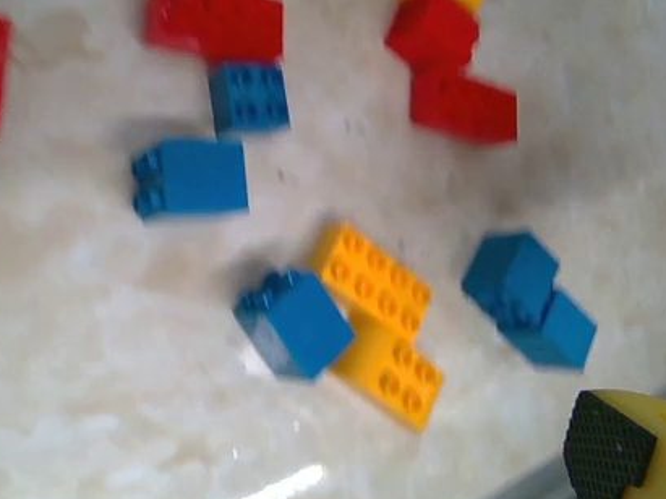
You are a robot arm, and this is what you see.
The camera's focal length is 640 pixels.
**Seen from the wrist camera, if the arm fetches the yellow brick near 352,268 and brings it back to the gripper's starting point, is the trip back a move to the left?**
Yes.

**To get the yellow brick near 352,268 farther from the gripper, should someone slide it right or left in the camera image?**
Right.

